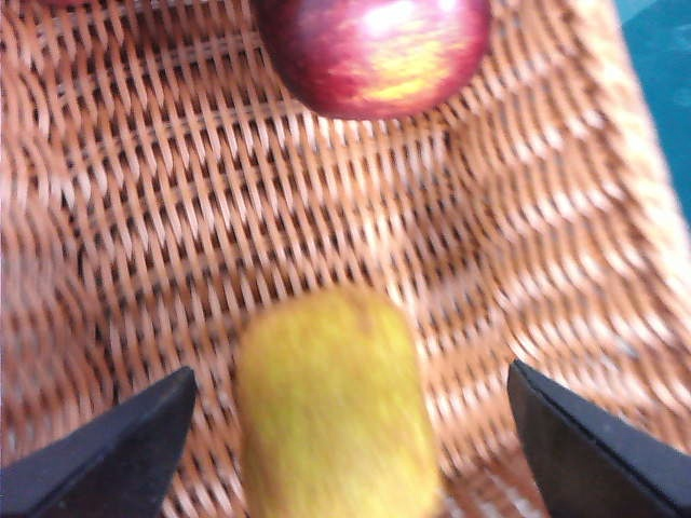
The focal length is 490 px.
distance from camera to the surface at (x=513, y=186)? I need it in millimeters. 161
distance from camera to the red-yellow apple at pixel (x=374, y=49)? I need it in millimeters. 125
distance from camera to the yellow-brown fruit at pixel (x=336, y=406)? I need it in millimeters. 116
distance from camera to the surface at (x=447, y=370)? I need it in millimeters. 173
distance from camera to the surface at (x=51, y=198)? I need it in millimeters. 149
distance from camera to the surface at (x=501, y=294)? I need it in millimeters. 175
